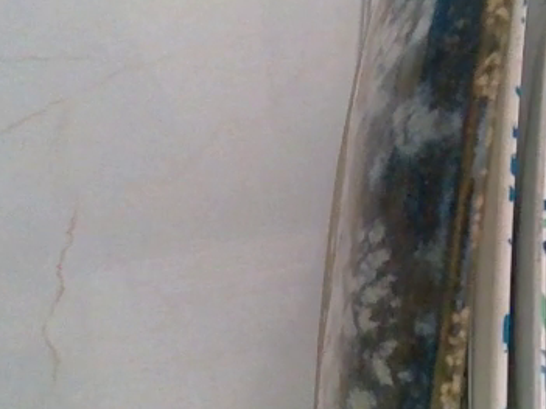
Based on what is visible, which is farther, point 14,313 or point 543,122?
point 14,313

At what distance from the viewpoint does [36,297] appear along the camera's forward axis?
35.3 centimetres

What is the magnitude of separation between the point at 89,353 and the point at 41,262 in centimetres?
5.8

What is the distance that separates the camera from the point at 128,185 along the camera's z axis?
1.198ft

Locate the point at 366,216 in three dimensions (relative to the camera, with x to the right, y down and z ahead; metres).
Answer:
(0.010, 0.001, 0.068)

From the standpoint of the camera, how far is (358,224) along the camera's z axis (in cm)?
7.0

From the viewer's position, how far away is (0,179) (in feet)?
1.209

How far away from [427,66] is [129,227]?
1.022ft

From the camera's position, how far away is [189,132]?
37.1cm

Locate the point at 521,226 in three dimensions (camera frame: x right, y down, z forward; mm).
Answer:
(50, 4, 117)

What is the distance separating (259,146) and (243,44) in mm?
64

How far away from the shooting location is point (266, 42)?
0.381m

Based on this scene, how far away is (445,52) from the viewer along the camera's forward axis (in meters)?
0.063

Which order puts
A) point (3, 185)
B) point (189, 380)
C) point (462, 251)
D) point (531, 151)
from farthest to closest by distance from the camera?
point (3, 185), point (189, 380), point (531, 151), point (462, 251)

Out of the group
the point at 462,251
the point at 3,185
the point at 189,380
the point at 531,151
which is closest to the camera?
the point at 462,251

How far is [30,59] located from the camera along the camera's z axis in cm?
38.3

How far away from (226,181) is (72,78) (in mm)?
107

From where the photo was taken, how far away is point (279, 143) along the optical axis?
36.8 centimetres

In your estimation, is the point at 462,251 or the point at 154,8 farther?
the point at 154,8

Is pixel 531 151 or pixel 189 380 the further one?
pixel 189 380

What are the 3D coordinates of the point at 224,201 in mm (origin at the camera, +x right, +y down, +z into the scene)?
(-27, -1, 361)

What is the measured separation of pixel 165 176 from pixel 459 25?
1.027ft

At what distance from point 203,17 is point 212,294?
0.542ft
